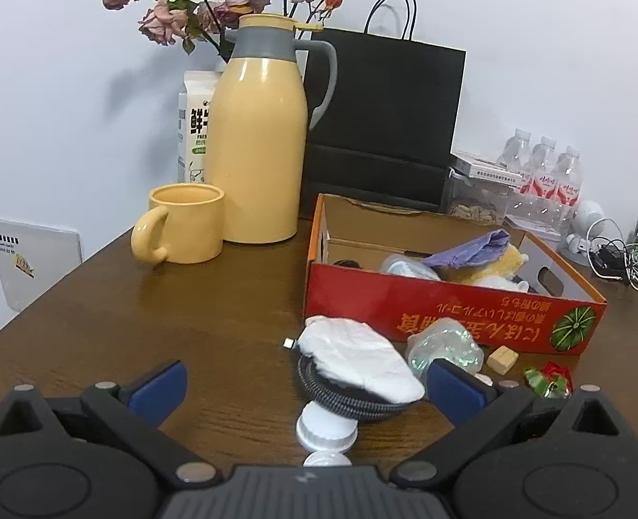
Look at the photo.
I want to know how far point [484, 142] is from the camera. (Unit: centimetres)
About 66.3 centimetres.

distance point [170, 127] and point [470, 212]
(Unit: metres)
Looks like 0.608 metres.

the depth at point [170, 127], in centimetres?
Roughly 71.3 centimetres.

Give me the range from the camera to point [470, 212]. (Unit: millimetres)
592 millimetres from the camera.

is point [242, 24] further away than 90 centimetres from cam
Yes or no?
No

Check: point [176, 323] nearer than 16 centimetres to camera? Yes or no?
No

